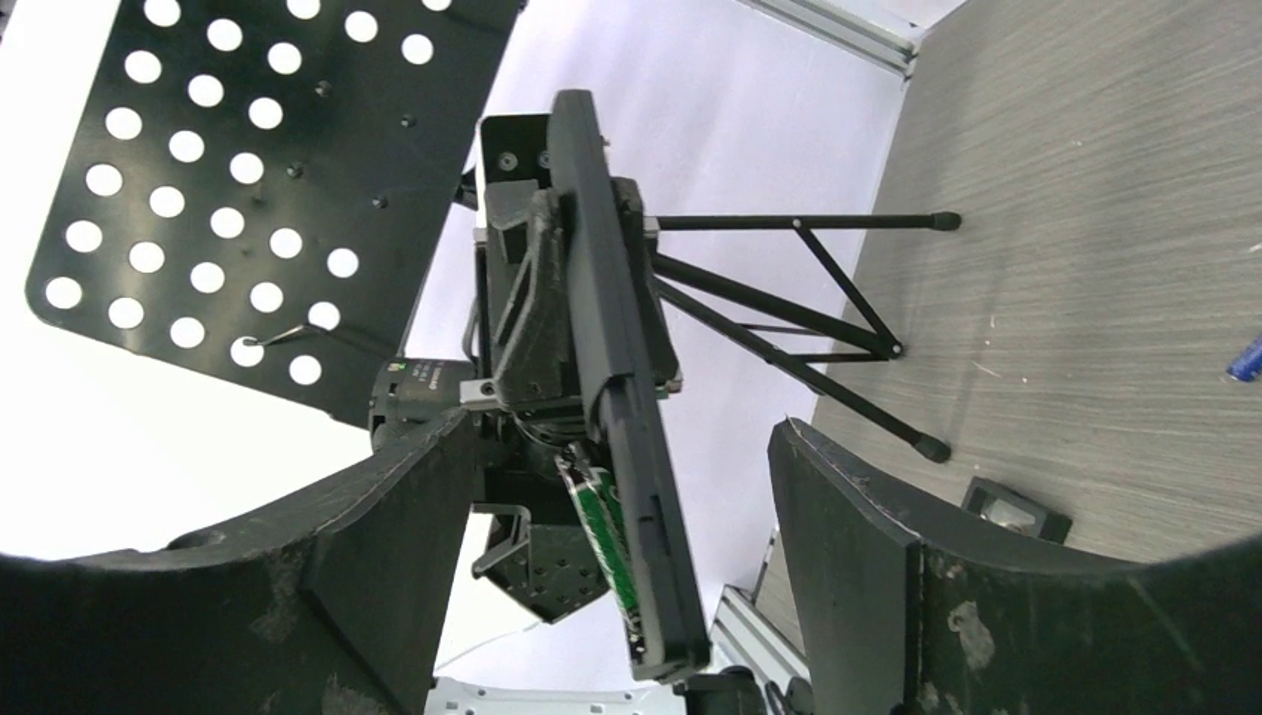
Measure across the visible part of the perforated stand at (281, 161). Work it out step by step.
Real size ≈ 25.7 cm
Edge pixels: (90, 97), (444, 216)
Apparent size = √((444 - 90)² + (216 - 97)²) = 373 px
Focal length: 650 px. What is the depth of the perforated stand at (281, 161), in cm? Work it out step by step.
Distance from the camera = focal length · real size / apparent size = 650 · 25.7 / 373 = 44.8 cm
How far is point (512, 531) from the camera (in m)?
0.337
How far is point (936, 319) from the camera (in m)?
0.582
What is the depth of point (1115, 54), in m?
0.476
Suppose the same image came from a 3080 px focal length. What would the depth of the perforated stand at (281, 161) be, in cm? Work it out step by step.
Distance from the camera = focal length · real size / apparent size = 3080 · 25.7 / 373 = 212.2 cm
